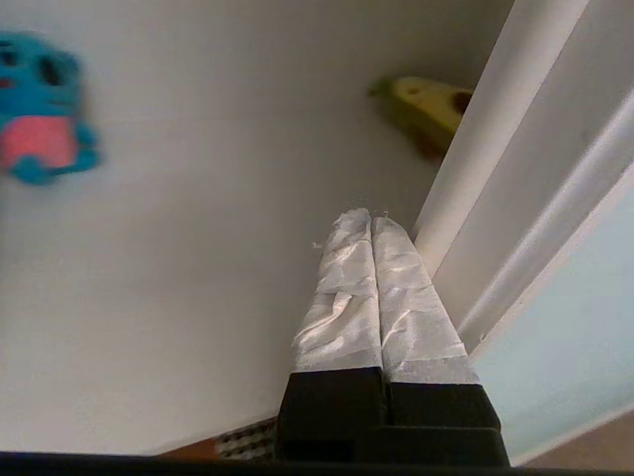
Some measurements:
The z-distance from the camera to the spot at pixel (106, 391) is 41 cm.
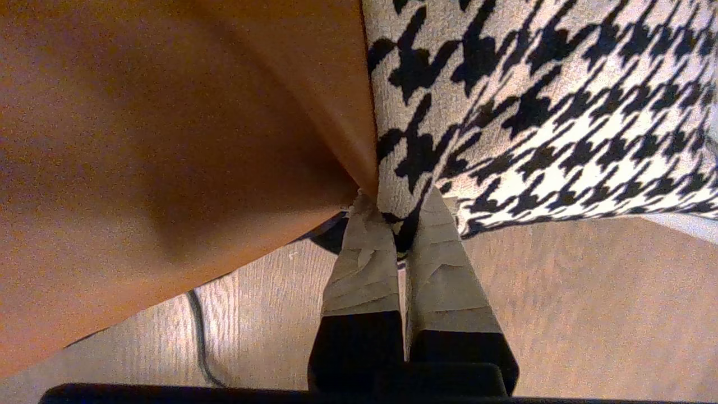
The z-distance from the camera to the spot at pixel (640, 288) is 81 cm.
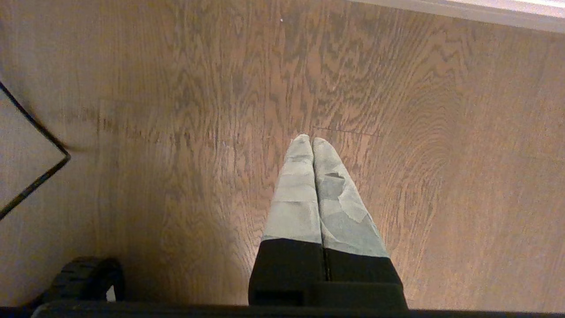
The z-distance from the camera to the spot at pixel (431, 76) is 50 cm.
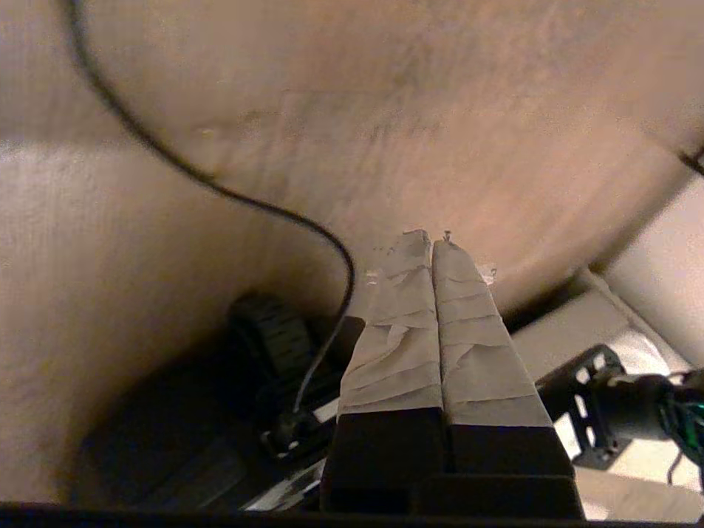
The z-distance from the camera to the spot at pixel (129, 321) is 55 cm.
